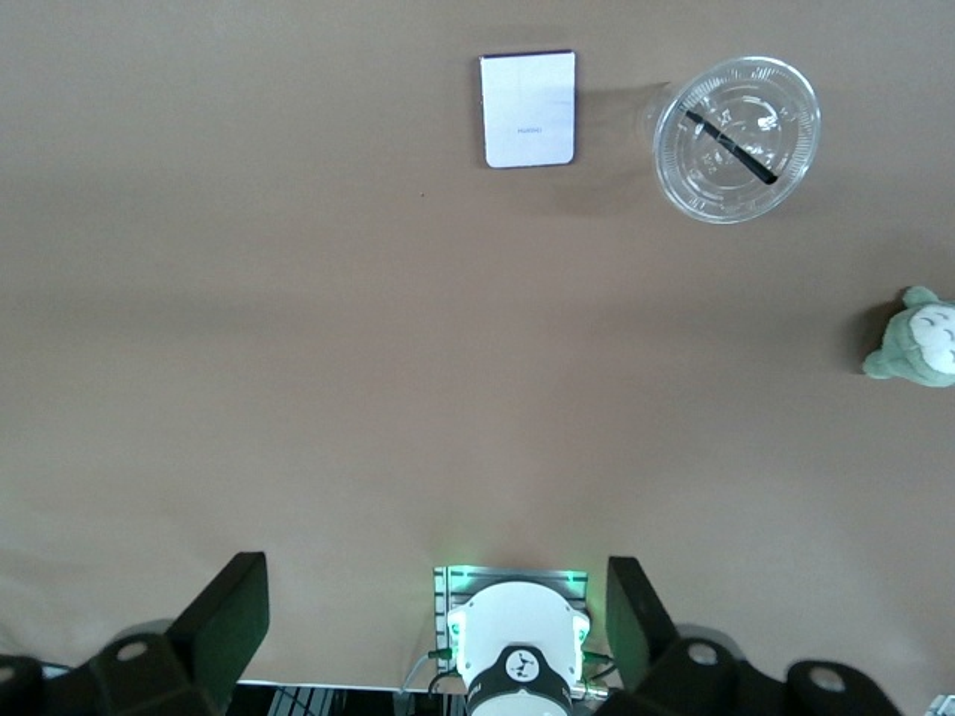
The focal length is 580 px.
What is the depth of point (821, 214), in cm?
51.3
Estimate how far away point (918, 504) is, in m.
0.663
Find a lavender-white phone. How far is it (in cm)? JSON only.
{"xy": [528, 109], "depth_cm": 47.0}
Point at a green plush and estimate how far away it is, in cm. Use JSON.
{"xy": [915, 340], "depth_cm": 50.6}
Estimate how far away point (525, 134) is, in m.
0.479
